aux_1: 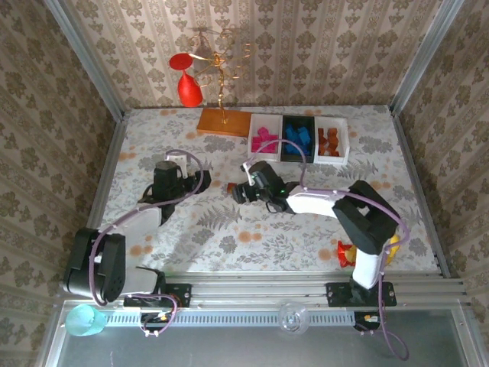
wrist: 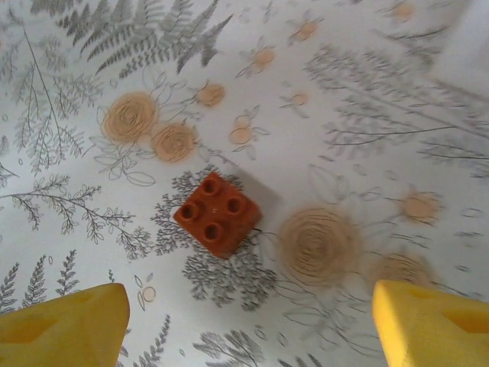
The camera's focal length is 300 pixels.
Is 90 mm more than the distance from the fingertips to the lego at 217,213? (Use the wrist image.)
yes
